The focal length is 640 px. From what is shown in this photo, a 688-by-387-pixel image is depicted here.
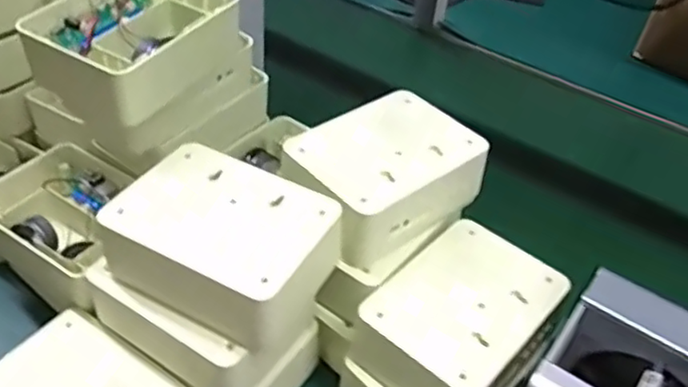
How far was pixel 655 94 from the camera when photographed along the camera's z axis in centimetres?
105.0

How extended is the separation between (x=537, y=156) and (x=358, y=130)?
1.151 ft

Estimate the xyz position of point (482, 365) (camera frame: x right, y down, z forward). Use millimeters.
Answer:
(92, 114, 423)

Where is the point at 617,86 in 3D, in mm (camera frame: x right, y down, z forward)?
(454, -178, 1060)

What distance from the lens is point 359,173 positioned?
470 mm

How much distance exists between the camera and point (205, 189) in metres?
0.446

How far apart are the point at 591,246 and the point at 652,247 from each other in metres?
0.063

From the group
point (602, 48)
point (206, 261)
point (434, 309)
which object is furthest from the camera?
point (602, 48)

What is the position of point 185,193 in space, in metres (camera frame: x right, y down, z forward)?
(-0.110, 0.000, 0.441)

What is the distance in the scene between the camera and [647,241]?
2.315 feet

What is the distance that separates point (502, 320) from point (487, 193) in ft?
1.116

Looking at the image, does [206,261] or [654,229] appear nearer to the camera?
[206,261]

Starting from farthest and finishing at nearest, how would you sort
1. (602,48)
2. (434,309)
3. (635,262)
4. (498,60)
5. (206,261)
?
(602,48) → (498,60) → (635,262) → (434,309) → (206,261)

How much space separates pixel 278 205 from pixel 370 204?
0.064m

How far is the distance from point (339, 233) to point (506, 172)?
1.272ft

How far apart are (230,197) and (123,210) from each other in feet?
0.232

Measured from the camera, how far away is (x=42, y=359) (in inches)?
18.29

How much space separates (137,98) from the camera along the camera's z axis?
0.456 metres

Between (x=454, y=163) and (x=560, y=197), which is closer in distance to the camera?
(x=454, y=163)

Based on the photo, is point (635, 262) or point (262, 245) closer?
point (262, 245)

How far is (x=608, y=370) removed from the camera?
454mm

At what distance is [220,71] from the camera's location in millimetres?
535

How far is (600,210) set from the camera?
73.4 centimetres
